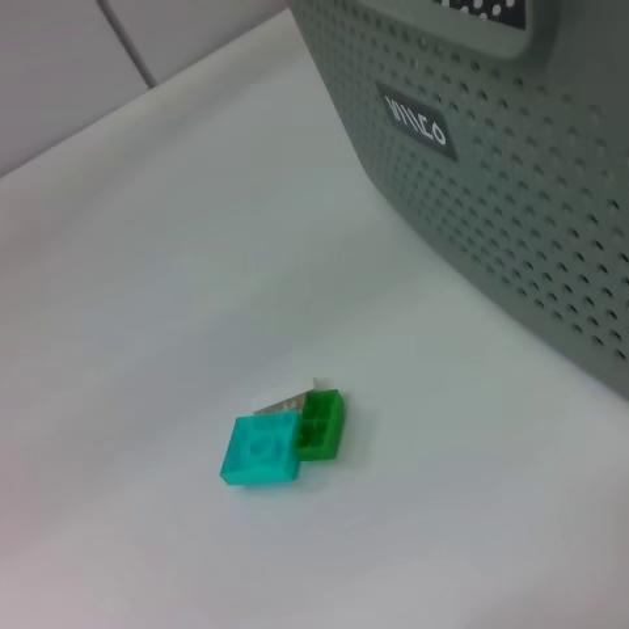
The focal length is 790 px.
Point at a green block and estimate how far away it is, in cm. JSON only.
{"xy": [324, 412], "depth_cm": 35.1}
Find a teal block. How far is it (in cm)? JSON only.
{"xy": [260, 457], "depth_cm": 34.2}
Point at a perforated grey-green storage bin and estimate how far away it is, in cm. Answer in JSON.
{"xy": [562, 144], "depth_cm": 22.1}
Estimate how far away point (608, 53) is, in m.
0.179
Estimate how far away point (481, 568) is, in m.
0.284
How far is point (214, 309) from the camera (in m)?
0.449
